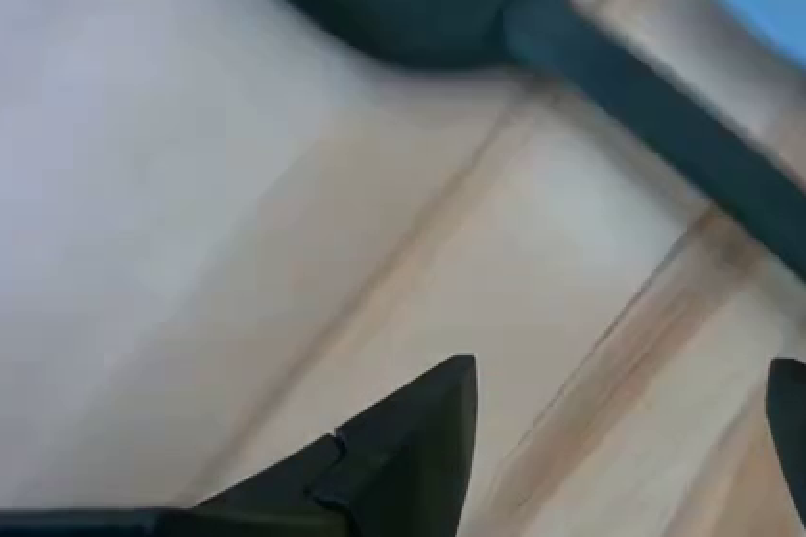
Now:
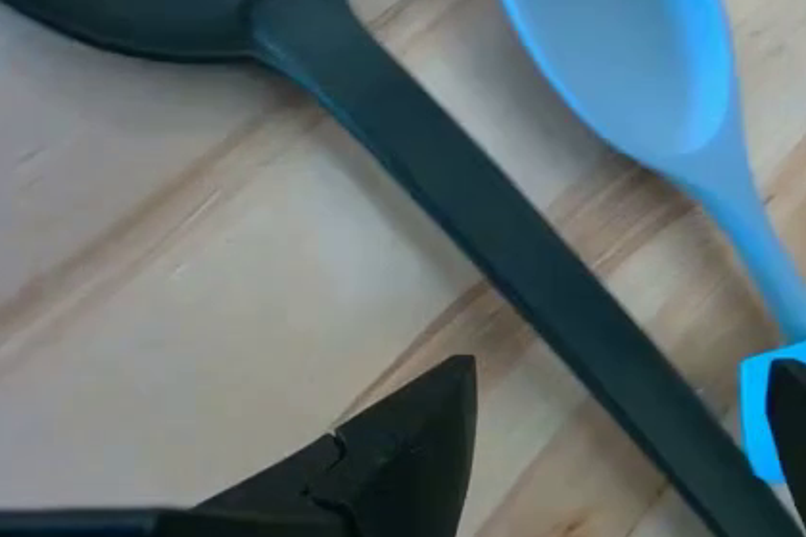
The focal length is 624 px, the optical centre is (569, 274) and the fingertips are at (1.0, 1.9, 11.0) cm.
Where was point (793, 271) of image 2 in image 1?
out of view
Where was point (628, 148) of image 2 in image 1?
out of view
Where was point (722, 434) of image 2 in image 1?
out of view
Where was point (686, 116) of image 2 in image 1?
out of view
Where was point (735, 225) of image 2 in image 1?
out of view
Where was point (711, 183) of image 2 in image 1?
out of view
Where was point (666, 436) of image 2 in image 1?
out of view
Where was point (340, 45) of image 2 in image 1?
[572, 30]
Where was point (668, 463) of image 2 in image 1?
out of view
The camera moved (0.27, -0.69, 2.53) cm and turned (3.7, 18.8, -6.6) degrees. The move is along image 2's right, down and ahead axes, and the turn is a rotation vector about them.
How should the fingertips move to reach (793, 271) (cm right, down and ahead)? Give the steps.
In image 1: out of view, so can't triangulate
Estimated depth ≈ 17.8 cm
Right of the camera = (x - centre x) × depth / focal length = (793 - 569) × 17.8 / 624 = 6.4 cm
Down from the camera = (y - centre y) × depth / focal length = (271 - 274) × 17.8 / 624 = -0.1 cm
Offset = (right, down, depth) - fingertips = (6.4, -0.1, 17.8) - (1.0, 1.9, 11.0) = (5.4, -2.0, 6.8) cm
Between the fingers? no
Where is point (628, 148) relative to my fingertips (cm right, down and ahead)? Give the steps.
In image 1: out of view, so can't triangulate
Estimated depth ≈ 14.3 cm
Right of the camera = (x - centre x) × depth / focal length = (628 - 569) × 14.3 / 624 = 1.4 cm
Down from the camera = (y - centre y) × depth / focal length = (148 - 274) × 14.3 / 624 = -2.9 cm
Offset = (right, down, depth) - fingertips = (1.4, -2.9, 14.3) - (1.0, 1.9, 11.0) = (0.4, -4.8, 3.3) cm
Between the fingers? no
